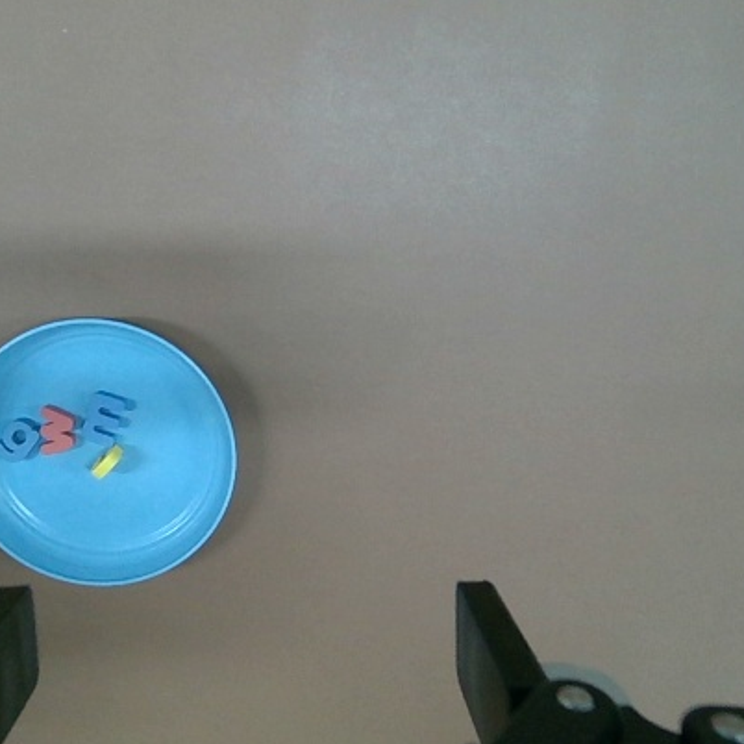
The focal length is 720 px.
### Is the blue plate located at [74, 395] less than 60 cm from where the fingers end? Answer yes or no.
yes

